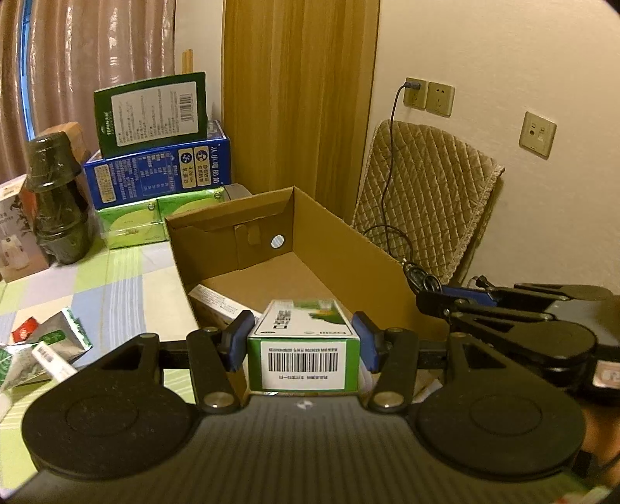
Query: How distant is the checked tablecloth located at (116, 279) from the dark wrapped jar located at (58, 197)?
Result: 193mm
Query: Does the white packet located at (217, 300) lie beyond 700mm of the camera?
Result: Nope
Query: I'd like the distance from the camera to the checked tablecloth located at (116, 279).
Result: 434mm
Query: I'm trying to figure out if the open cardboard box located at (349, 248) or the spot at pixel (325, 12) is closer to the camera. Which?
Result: The open cardboard box located at (349, 248)
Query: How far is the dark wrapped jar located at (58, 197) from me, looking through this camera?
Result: 379mm
